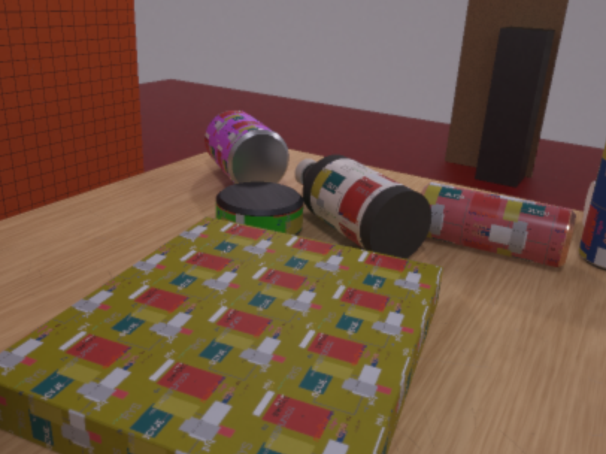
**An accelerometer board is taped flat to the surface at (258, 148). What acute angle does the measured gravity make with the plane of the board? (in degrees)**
0°

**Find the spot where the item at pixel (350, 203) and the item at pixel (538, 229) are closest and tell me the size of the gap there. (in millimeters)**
7mm

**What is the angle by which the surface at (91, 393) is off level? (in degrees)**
0°

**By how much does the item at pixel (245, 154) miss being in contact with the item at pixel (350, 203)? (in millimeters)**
35mm

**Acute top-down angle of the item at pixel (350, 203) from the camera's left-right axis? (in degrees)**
60°

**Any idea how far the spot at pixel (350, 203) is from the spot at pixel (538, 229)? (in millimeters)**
162mm

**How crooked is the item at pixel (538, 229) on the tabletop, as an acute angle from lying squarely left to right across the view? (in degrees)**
27°

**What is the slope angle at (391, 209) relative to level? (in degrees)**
89°

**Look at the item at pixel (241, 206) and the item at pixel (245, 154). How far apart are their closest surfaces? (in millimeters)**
48mm

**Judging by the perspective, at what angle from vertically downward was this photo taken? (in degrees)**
66°

